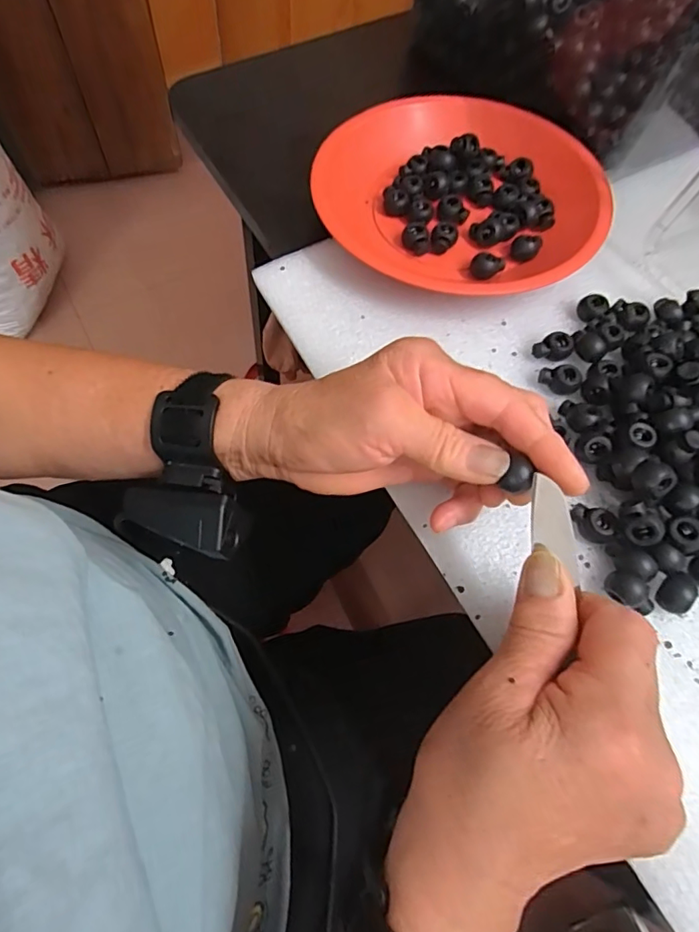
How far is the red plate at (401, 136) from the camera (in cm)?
35.8
